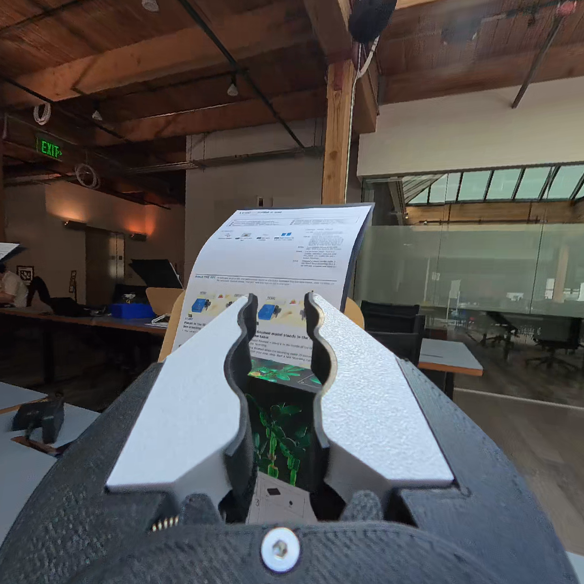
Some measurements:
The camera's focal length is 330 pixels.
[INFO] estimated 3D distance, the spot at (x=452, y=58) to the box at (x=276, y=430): 4.40 metres.
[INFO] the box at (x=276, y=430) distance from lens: 0.30 metres.
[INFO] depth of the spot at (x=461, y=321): 3.75 metres.
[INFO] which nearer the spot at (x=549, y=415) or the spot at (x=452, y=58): The spot at (x=549, y=415).
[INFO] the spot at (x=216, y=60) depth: 3.32 metres.
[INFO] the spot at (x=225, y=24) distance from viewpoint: 3.20 metres.
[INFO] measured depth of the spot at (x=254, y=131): 5.08 metres.
